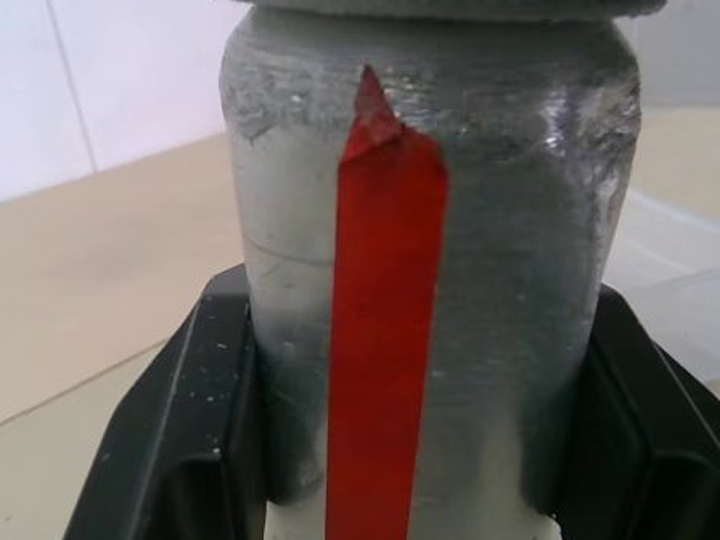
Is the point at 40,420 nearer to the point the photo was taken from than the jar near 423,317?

nope

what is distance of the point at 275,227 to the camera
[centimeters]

6.3 centimeters from the camera.

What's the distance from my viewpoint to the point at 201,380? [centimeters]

Estimated at 6.5 centimeters.

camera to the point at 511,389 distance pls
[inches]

The point at 511,389 sits about 2.6 inches away.

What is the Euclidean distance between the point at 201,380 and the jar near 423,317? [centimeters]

~2.4 centimeters

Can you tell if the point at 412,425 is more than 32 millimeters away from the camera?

yep

